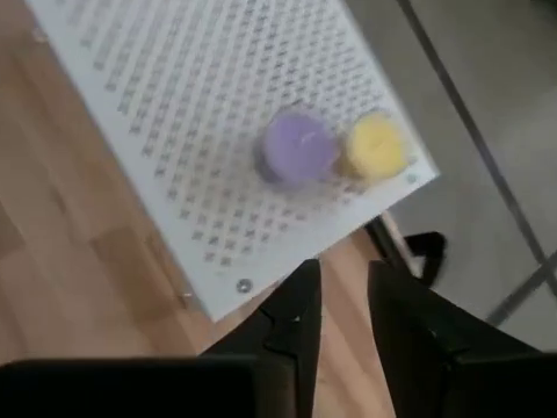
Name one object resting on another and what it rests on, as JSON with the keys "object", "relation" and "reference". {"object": "purple round object", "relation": "on", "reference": "white perforated panel"}
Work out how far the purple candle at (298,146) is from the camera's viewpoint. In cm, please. approx. 25.4 cm
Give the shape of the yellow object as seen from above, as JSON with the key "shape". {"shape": "round"}
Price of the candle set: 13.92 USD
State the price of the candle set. The candle set costs 13.92 USD.
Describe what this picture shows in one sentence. A dark gripper is above a wooden surface with a white perforated panel that has a purple and a yellow round object on it.
